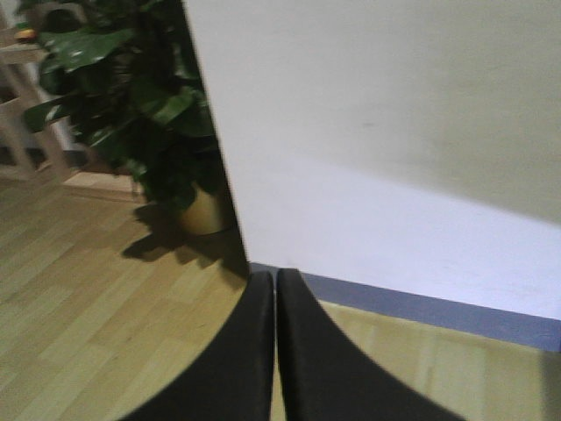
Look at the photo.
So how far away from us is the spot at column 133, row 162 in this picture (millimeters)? 1435 millimeters from the camera.
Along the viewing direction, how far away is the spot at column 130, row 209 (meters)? It's roughly 2.156 meters from the lens.
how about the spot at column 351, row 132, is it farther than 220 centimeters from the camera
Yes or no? No
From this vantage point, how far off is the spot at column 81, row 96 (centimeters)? Estimated at 148.5 centimeters.
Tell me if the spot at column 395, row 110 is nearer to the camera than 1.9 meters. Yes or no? Yes
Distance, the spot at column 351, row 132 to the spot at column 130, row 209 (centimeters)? ~143.9 centimeters
